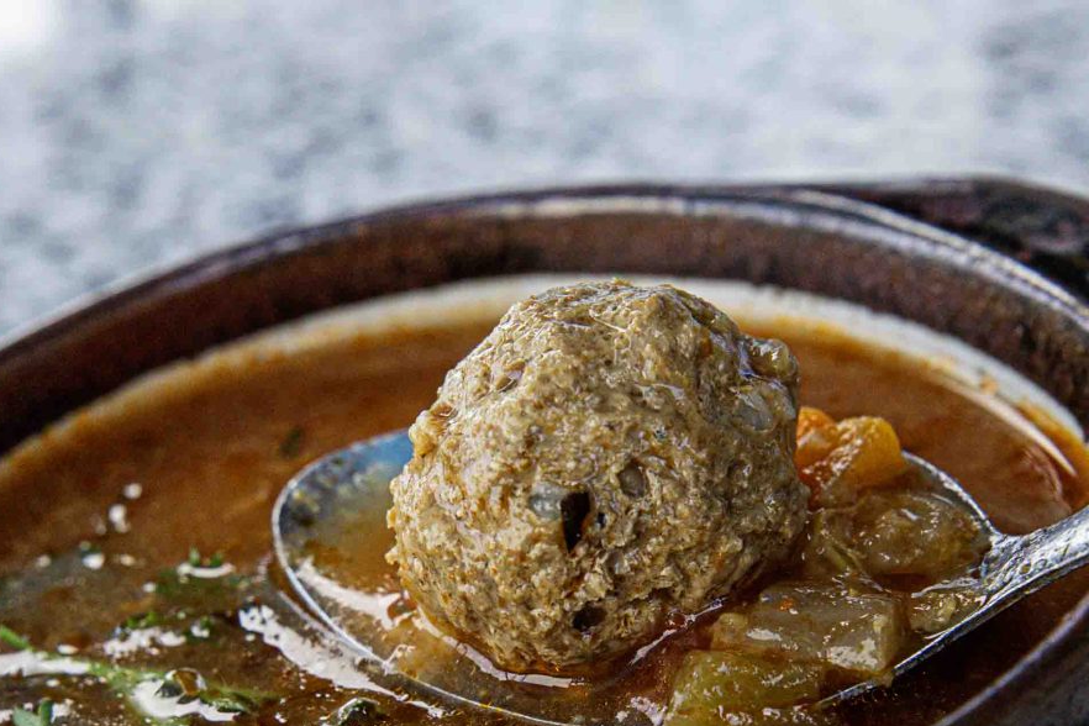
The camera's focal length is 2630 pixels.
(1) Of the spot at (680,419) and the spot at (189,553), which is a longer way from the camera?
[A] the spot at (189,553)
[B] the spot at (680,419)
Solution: A
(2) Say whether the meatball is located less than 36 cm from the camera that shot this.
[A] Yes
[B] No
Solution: A
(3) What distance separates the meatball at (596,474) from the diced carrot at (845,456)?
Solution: 4 cm
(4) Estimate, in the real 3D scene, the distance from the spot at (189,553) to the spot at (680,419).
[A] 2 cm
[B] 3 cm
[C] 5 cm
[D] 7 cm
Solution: D
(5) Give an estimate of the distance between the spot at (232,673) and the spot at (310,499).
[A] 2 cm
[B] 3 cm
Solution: B
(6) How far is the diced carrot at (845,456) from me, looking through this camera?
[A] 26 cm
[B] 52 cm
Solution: A
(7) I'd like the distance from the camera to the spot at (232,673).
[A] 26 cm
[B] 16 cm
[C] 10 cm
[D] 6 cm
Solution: A
